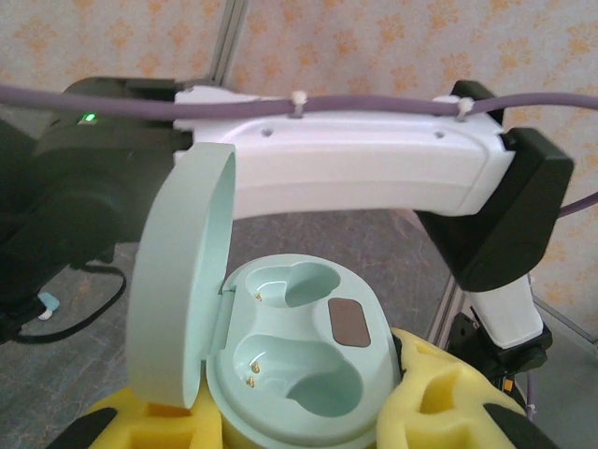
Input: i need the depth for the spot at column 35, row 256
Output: Roughly 17cm.
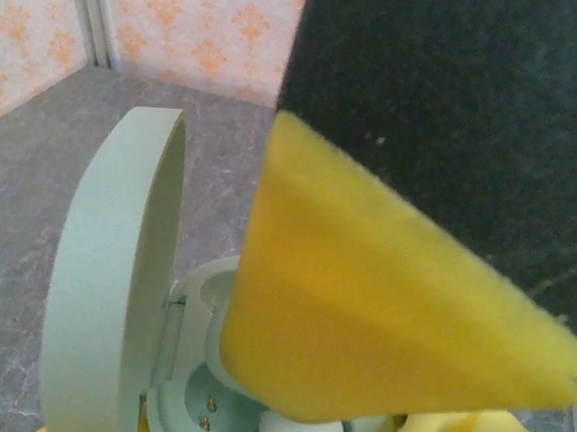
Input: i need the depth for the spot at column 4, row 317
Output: Roughly 40cm.
